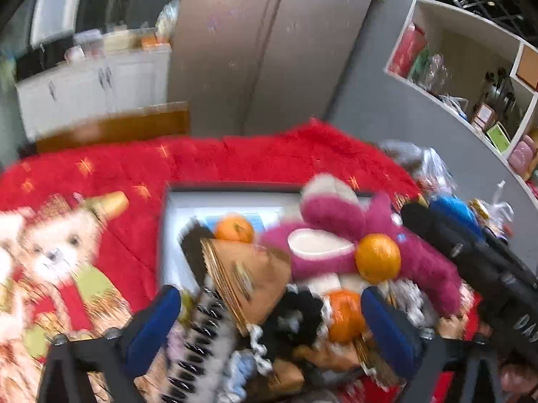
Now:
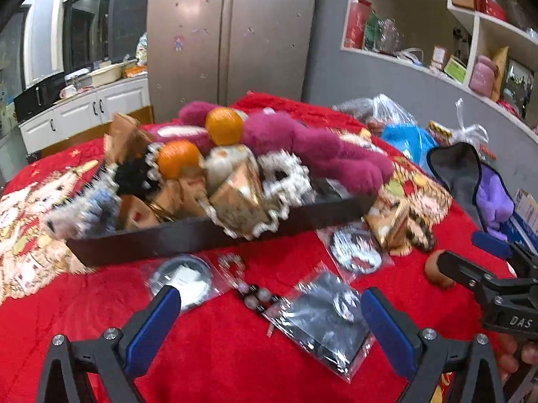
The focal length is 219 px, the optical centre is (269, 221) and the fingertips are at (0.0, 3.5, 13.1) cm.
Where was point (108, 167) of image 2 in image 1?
[251, 327]
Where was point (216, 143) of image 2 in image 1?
[362, 273]
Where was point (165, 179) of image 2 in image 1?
[332, 341]
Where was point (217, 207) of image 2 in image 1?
[376, 367]
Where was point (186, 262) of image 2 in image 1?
[320, 396]
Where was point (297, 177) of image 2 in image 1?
[416, 311]
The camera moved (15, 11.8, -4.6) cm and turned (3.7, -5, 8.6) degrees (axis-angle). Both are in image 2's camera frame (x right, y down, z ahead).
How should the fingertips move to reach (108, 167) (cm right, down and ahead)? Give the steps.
Same point in image 1: (251, 327)
Lens distortion: too large to triangulate
Depth by eye ≈ 15.2 cm
Right of the camera ≈ -14.3 cm
Down from the camera ≈ -4.8 cm
From the fingertips = (right, down, depth) - fingertips = (-14.3, -4.8, 15.2) - (0.0, 3.5, 13.1) = (-14.3, -8.3, 2.1) cm
Between the fingers? no
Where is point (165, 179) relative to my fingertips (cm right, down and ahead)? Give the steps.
Same point in image 1: (332, 341)
Lens distortion: too large to triangulate
Depth by eye ≈ 16.7 cm
Right of the camera ≈ -8.7 cm
Down from the camera ≈ -3.5 cm
From the fingertips = (right, down, depth) - fingertips = (-8.7, -3.5, 16.7) - (0.0, 3.5, 13.1) = (-8.7, -7.0, 3.6) cm
Between the fingers? no
